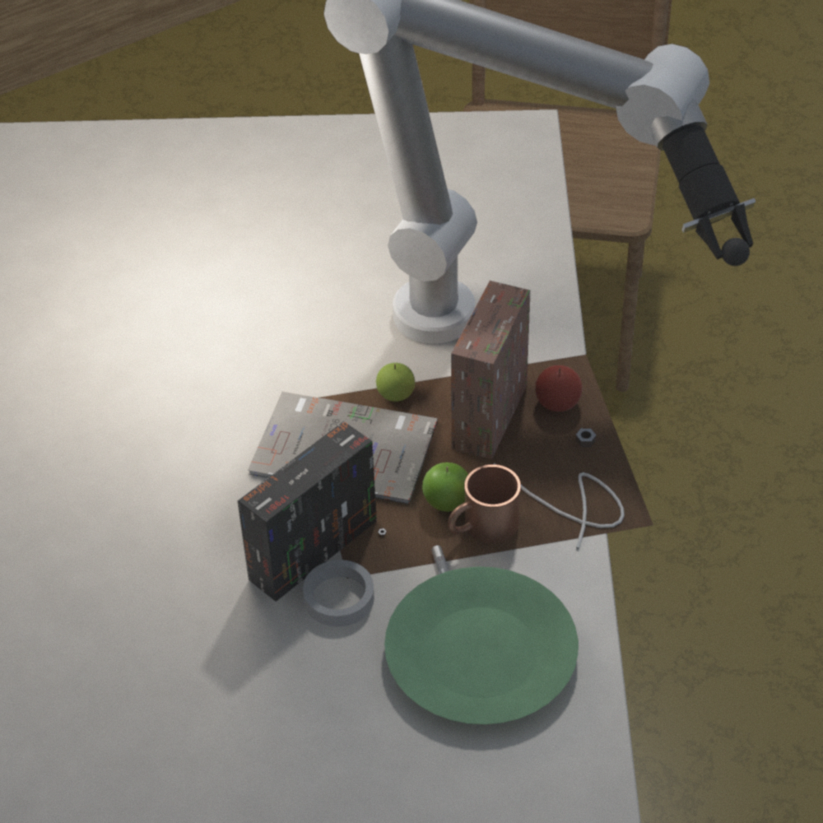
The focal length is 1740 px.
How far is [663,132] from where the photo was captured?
2.463 meters

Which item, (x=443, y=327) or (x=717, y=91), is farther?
(x=717, y=91)

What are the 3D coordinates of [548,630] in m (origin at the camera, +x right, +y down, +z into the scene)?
(0.186, 0.297, 2.367)

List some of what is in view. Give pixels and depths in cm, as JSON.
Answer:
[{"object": "mug", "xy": [490, 504], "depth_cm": 243.3}, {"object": "nut", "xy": [585, 441], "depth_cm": 260.5}]

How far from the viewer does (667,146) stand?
2471mm

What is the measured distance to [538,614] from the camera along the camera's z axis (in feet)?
7.825

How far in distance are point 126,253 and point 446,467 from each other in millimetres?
782

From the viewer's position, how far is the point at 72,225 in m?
2.999

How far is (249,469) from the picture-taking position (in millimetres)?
2585

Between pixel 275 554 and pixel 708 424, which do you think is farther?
pixel 708 424

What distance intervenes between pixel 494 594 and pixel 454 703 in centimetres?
18.8

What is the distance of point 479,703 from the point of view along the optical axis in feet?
7.517

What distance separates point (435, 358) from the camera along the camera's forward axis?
275.3cm

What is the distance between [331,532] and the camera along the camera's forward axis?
2439 mm

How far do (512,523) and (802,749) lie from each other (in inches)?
41.26

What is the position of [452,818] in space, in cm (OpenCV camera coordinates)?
(5.1, 51.0, 218.1)

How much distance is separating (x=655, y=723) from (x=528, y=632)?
3.203 feet

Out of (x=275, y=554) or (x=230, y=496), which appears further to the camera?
(x=230, y=496)
